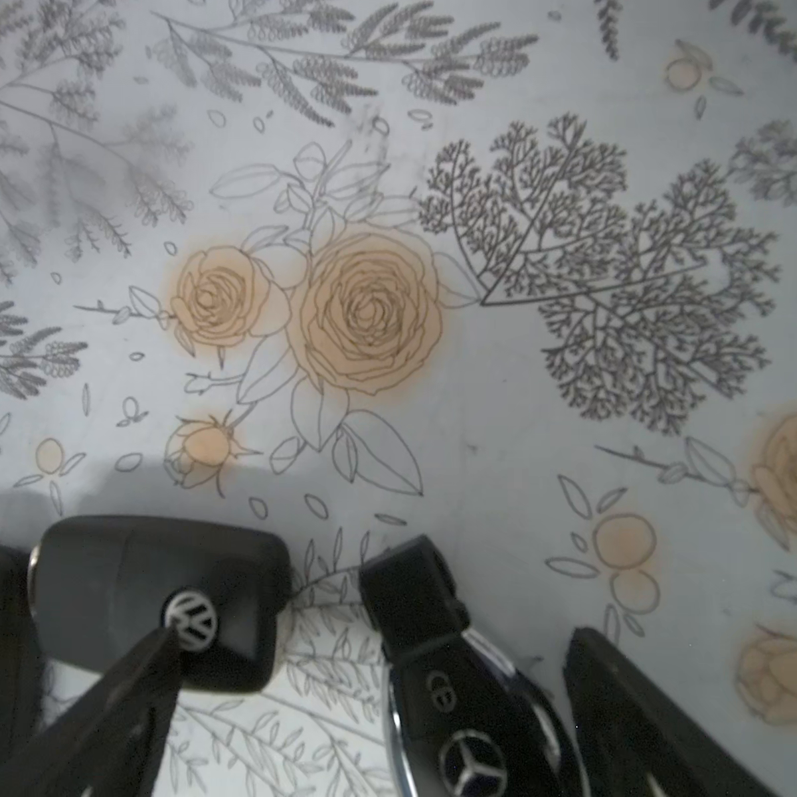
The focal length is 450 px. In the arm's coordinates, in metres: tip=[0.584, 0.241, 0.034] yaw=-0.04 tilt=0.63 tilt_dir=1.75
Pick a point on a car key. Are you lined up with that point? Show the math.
Car key: at (459, 697)
Spot straight below the gripper: (377, 650)
Offset right in the picture ≈ 0.017 m
Offset up in the picture ≈ -0.006 m
Picture right, in the arm's axes = (cos(yaw), sin(yaw)) = (cos(-0.04), sin(-0.04)) = (0.999, -0.040)
Picture up, in the arm's axes = (-sin(yaw), cos(yaw)) = (0.040, 0.999)
Move = offset right · picture right + offset up · picture up = 0.017 · (0.999, -0.040) + (-0.006) · (0.040, 0.999) = (0.017, -0.007) m
Target = tip + move = (0.584, 0.241) + (0.017, -0.007) = (0.601, 0.234) m
Length of the move = √(0.017² + (-0.007)²) = 0.018 m
Lined up (within 0.02 m)? 0.018 < 0.02, so yes
